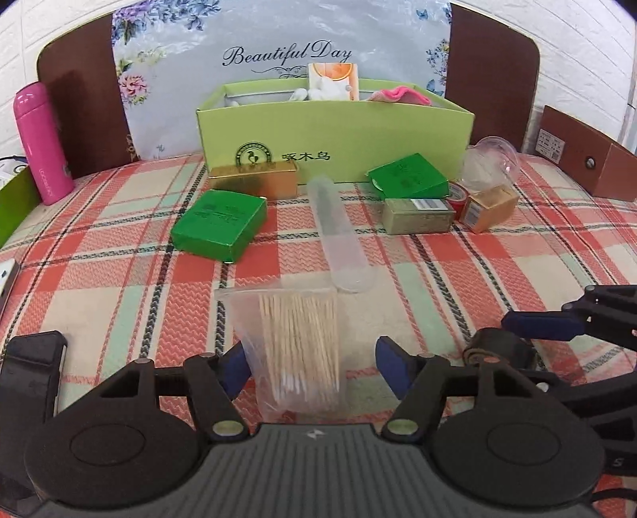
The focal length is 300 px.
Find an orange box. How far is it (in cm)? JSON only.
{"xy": [490, 207], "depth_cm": 23.1}
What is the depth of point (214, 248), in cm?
20.8
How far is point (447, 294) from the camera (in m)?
0.193
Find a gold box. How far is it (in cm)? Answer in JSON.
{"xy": [255, 179], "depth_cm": 25.4}
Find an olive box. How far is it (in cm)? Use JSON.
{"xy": [418, 215], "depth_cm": 22.7}
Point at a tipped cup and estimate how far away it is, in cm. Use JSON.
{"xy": [494, 163], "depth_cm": 26.1}
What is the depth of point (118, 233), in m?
0.237
